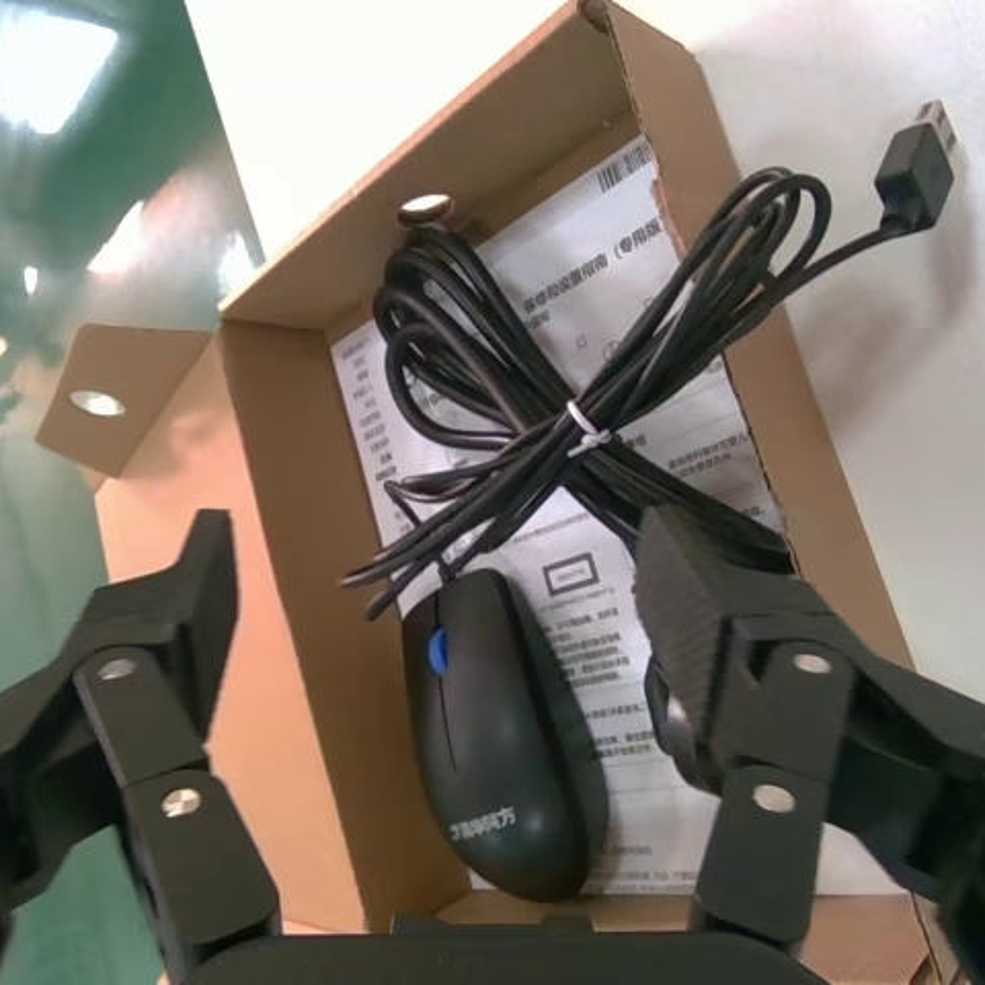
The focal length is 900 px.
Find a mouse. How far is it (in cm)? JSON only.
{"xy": [509, 764], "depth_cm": 27.7}
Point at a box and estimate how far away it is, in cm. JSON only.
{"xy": [224, 440], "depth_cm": 35.2}
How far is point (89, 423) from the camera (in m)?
0.428
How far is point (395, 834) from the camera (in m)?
0.324
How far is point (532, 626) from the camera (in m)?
0.300
